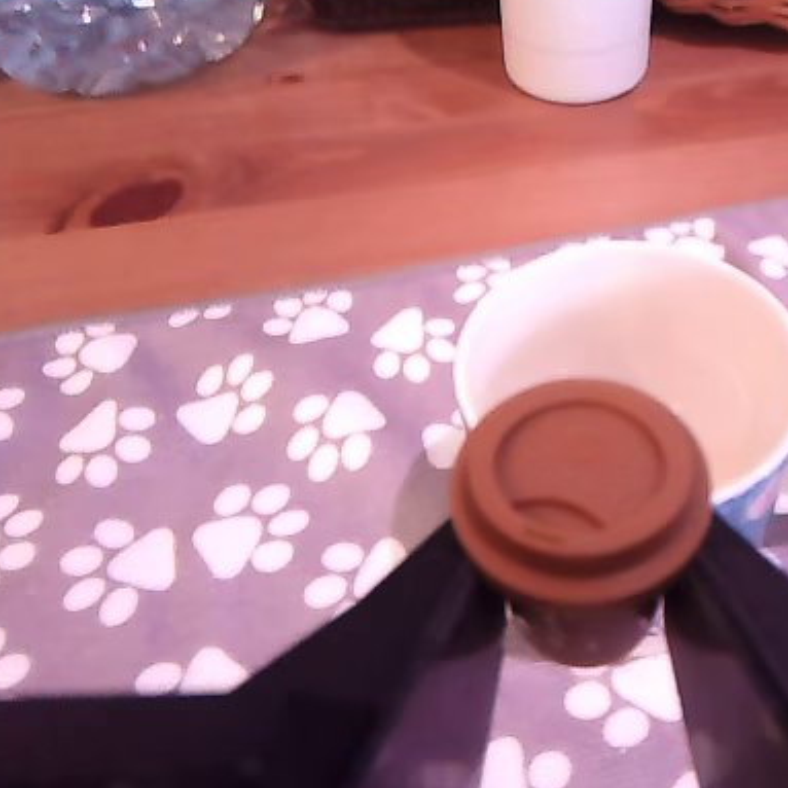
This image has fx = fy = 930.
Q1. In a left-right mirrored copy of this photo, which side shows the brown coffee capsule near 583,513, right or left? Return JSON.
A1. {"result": "left"}

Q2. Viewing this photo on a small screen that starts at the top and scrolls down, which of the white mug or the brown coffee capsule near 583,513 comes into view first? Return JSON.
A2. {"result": "the white mug"}

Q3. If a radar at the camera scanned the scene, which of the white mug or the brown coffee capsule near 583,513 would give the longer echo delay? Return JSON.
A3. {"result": "the white mug"}

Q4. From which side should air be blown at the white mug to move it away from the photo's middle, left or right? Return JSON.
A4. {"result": "left"}

